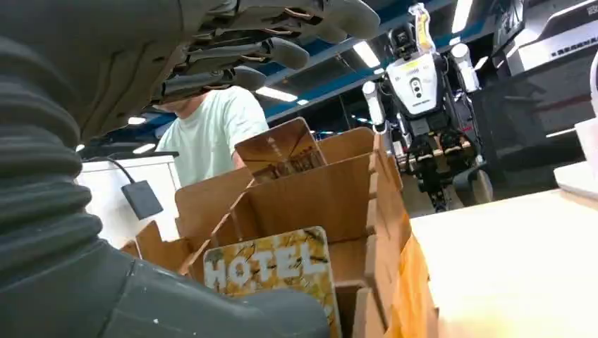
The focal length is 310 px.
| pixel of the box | 324,191 |
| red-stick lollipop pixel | not in view |
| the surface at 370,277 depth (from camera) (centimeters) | 10.6 |
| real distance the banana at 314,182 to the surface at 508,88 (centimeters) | no banana in view |
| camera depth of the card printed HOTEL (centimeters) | 11.9 |
